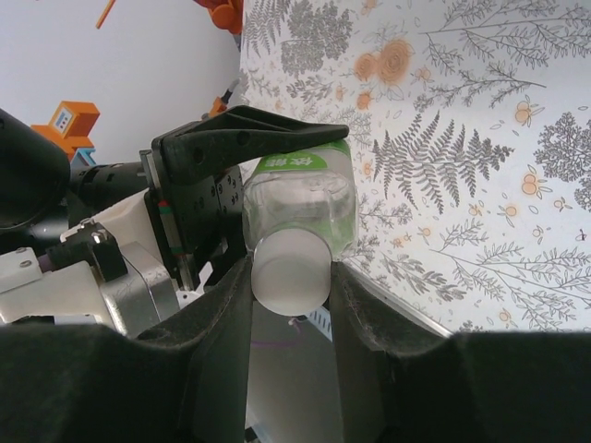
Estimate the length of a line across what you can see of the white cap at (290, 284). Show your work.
Actual size ≈ 3.3 cm
Opposite edges: (289, 315), (292, 229)
Apparent size = √((292 - 289)² + (315 - 229)²) = 86 px
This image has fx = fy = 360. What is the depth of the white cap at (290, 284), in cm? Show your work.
Distance = focal length · actual size / apparent size = 360 · 3.3 / 86 = 13.8 cm
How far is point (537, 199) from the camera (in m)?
0.294
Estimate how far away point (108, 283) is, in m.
0.130
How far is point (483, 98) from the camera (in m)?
0.320
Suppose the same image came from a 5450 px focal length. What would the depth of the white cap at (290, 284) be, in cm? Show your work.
Distance = focal length · actual size / apparent size = 5450 · 3.3 / 86 = 209.1 cm
